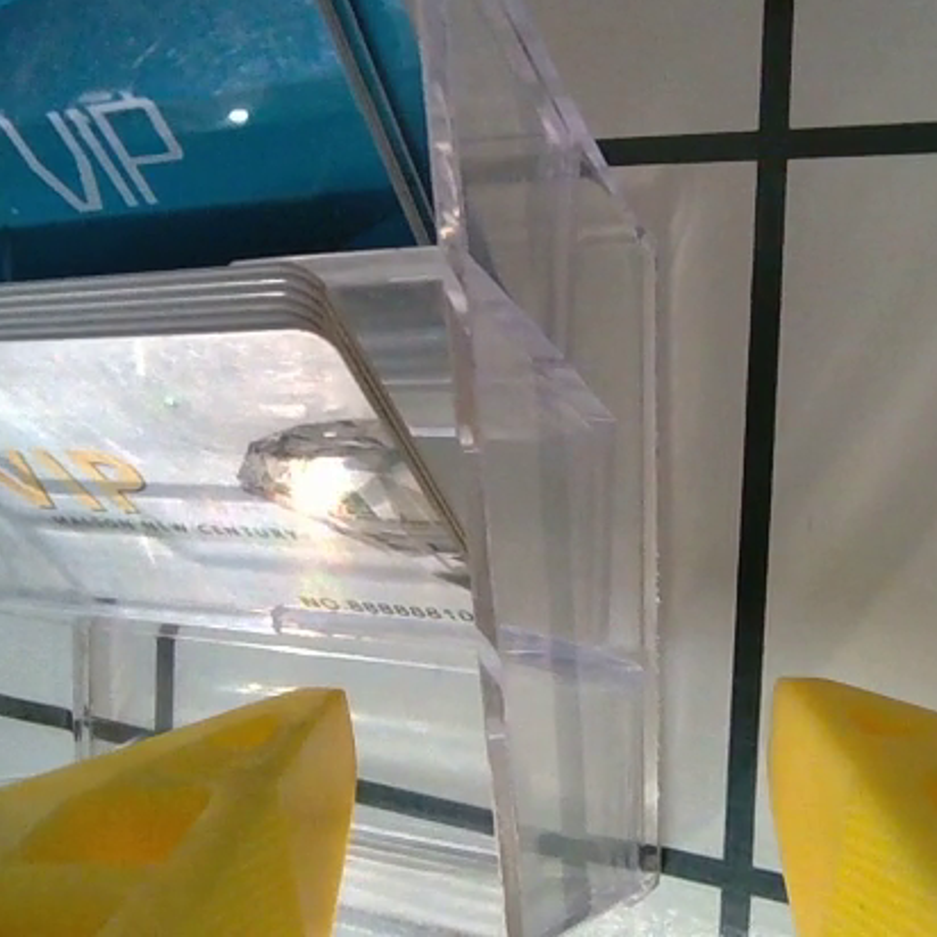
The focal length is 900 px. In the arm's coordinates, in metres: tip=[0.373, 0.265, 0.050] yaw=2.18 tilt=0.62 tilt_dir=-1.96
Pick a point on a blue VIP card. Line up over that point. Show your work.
Blue VIP card: pixel (78, 73)
Where the gripper would land: (636, 663)
Offset right in the image ≈ -0.033 m
Offset up in the image ≈ 0.065 m
Image right, in the arm's axes = (cos(yaw), sin(yaw)) = (cos(2.18), sin(2.18)) = (-0.572, 0.820)
Image up, in the arm's axes = (-sin(yaw), cos(yaw)) = (-0.820, -0.572)
Move = offset right × image right + offset up × image up = -0.033 × (-0.572, 0.820) + 0.065 × (-0.820, -0.572) = (-0.034, -0.064) m
Goal = tip + move = (0.373, 0.265) + (-0.034, -0.064) = (0.339, 0.201) m
Distance to move = √((-0.034)² + (-0.064)²) = 0.072 m
Lined up already (within 0.02 m)? 0.072 ≥ 0.02, so no
